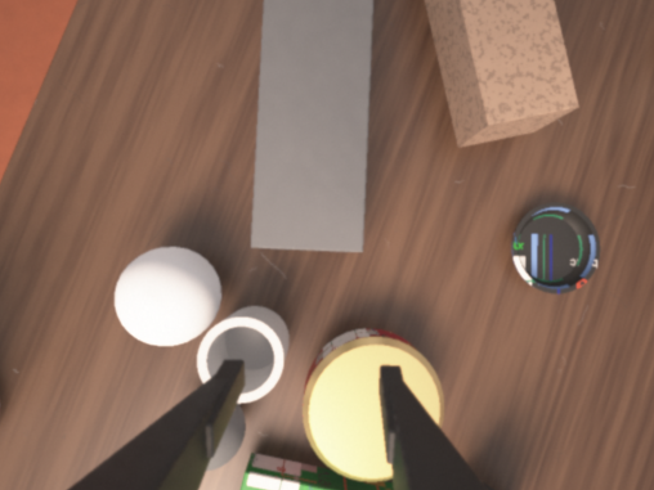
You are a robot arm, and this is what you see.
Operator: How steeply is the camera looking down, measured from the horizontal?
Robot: approx. 88 deg
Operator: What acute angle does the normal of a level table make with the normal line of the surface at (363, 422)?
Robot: approx. 0 deg
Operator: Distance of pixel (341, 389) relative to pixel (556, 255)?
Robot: approx. 0.173 m
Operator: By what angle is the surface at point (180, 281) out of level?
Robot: approx. 36 deg
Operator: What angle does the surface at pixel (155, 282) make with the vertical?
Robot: approx. 69 deg
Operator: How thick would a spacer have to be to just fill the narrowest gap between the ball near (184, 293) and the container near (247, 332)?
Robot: approx. 0.004 m
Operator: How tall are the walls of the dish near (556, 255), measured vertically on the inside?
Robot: approx. 0.009 m
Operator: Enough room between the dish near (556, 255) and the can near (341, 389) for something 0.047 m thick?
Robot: yes
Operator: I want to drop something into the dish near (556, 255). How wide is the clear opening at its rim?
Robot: approx. 0.055 m
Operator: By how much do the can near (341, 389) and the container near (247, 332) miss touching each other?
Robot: approx. 0.017 m
